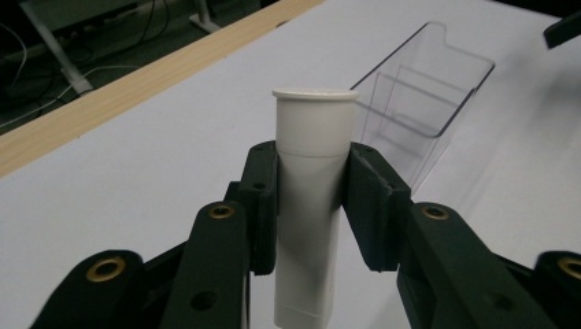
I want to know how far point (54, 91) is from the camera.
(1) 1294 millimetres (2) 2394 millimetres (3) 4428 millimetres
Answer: 1
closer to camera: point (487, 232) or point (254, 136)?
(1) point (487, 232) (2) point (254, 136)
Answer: 1
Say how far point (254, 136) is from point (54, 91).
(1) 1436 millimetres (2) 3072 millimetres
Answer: 1
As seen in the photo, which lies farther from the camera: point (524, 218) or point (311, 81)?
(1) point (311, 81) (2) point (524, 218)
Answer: 1
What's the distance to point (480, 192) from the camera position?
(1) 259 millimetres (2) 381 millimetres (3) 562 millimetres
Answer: 1
